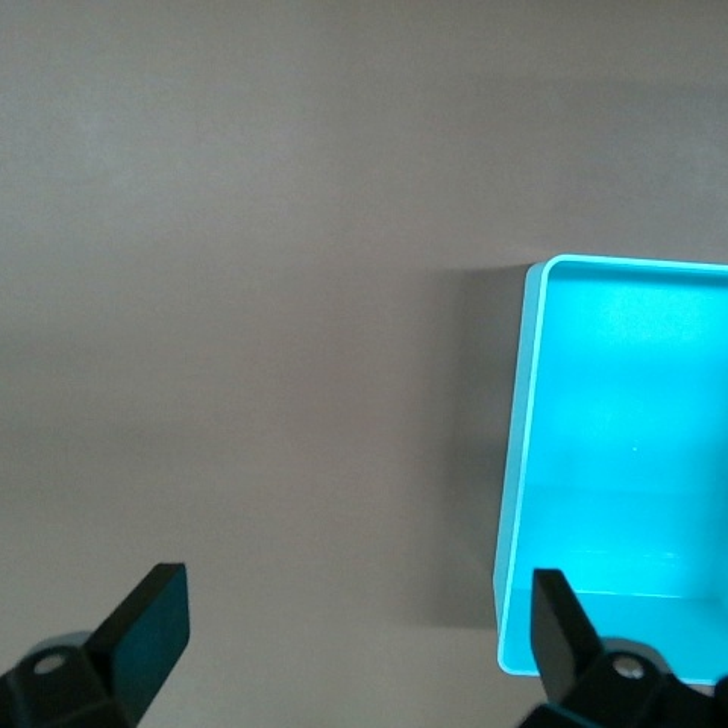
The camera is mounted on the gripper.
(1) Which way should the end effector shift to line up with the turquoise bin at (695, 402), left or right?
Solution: Right
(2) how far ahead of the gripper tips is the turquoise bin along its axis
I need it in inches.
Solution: About 13.5 inches
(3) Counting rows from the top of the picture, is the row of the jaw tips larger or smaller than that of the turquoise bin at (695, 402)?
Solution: Larger
